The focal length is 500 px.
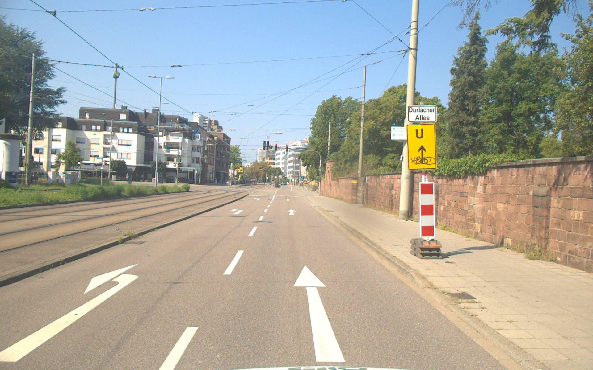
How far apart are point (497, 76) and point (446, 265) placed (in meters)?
46.7

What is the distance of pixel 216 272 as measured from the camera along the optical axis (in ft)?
27.3

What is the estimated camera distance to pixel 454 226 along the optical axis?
15577mm

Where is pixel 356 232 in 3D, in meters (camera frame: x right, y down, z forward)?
(1.59, 1.41, 14.47)

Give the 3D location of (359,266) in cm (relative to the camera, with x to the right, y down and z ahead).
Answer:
(107, 147, 911)

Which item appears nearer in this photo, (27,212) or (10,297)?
(10,297)

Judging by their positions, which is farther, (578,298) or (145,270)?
(145,270)

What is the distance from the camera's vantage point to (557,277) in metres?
7.89

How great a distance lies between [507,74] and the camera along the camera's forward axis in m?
52.7

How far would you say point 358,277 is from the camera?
8.01 meters

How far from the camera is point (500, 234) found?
39.9 ft

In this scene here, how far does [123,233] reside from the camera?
1310 cm

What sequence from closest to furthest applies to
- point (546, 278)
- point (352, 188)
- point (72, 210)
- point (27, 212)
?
point (546, 278), point (27, 212), point (72, 210), point (352, 188)

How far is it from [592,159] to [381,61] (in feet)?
13.8

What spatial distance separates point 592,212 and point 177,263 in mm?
7394

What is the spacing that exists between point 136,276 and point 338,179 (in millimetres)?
38627

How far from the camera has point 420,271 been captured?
813 centimetres

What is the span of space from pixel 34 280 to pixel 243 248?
187 inches

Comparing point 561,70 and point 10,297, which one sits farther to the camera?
point 561,70

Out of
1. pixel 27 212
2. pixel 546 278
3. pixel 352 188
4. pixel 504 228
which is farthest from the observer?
pixel 352 188

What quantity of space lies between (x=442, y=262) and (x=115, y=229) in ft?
32.0

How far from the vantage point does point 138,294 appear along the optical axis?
6604mm

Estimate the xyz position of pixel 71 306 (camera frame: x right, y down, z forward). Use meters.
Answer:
(-2.78, 1.43, 6.01)
